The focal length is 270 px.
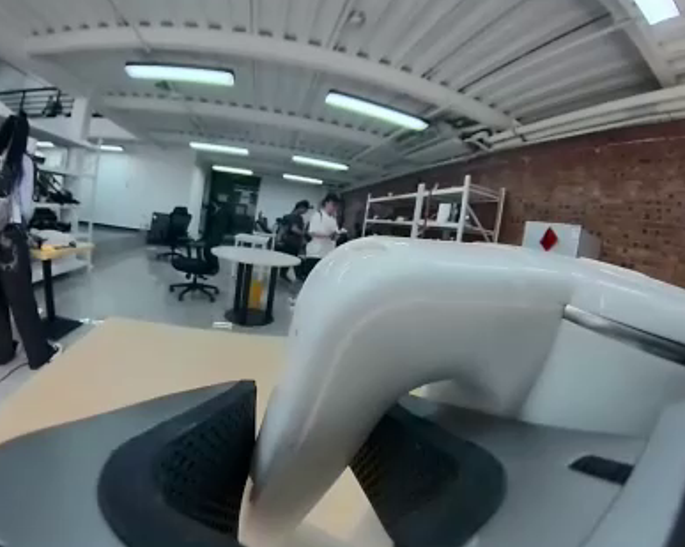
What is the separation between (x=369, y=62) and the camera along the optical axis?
2.174 meters

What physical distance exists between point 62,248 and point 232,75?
2.139m

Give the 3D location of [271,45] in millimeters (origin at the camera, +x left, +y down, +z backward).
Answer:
(574, -2066, -1875)

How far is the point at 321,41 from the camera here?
195.2 centimetres

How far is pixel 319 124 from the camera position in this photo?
3909mm

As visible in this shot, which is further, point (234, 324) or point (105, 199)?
point (105, 199)

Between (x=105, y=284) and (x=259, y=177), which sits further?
(x=259, y=177)

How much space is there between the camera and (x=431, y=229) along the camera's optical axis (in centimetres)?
380.8

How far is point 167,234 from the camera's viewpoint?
4535 millimetres

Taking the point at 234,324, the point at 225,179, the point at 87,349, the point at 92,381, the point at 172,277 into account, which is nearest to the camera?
the point at 92,381

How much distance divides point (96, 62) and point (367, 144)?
4153 mm

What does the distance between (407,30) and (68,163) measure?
4491 millimetres

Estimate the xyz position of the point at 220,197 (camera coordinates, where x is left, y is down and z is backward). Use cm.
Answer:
(243.2, -153.2, -486.3)

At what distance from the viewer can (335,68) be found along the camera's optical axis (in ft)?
6.904

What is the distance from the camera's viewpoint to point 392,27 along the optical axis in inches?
66.25

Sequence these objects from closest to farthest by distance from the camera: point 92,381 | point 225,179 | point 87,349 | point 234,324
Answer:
point 92,381
point 87,349
point 234,324
point 225,179

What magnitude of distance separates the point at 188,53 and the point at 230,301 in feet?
9.752

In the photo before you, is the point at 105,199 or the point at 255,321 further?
the point at 105,199

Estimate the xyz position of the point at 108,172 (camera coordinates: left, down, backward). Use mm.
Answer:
(4769, -2063, -4027)

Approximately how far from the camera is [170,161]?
172.38 inches

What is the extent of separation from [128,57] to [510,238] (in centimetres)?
488.1

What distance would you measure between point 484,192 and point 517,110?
106.8cm

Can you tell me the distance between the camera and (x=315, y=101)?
325.1 cm
